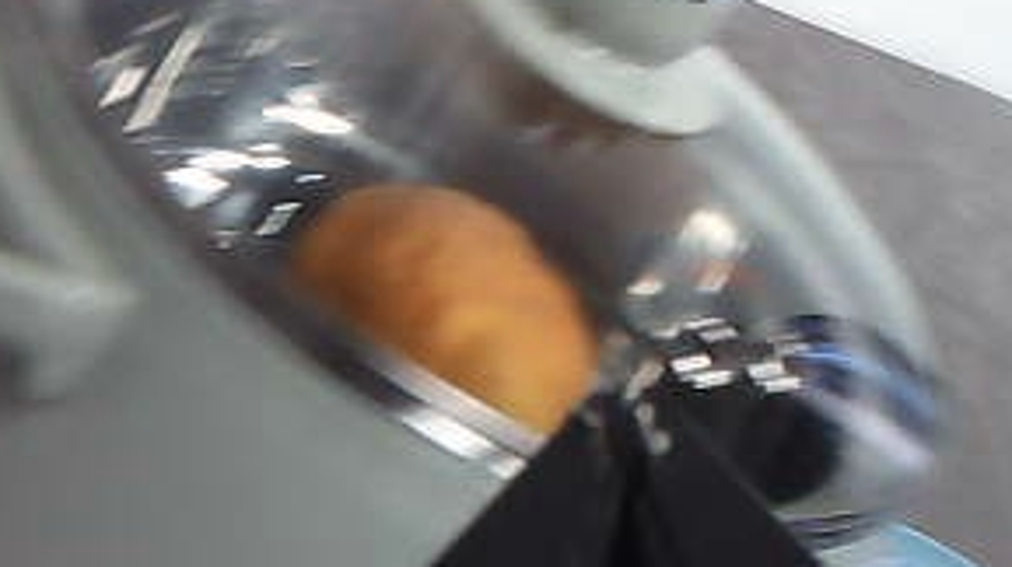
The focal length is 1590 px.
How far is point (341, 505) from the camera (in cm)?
26.6
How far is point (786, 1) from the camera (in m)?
1.095
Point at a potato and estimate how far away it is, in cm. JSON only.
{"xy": [449, 281], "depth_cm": 36.8}
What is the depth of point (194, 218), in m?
0.266
